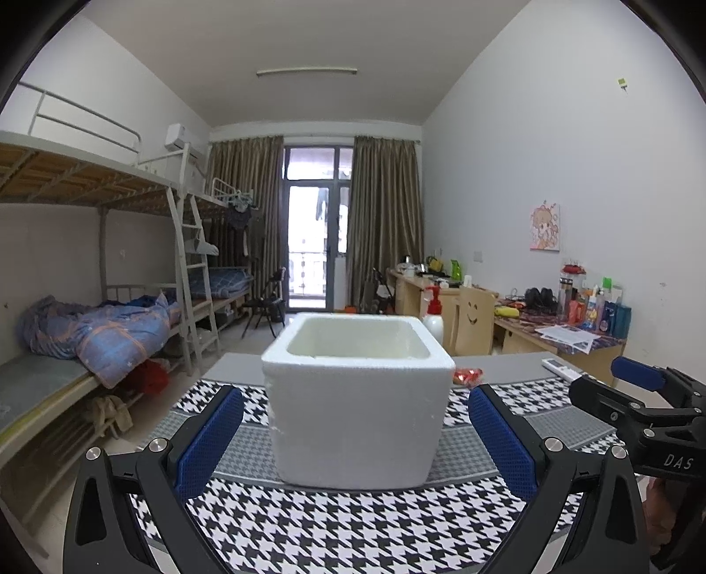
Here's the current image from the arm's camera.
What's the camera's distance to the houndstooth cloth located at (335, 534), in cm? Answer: 19.6cm
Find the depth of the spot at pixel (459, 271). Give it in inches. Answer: 104.2in
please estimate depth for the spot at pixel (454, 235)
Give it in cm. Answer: 283.5cm
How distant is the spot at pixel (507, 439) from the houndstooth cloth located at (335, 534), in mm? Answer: 225mm
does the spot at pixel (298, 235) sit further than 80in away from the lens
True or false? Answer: true
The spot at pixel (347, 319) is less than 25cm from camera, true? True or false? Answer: false
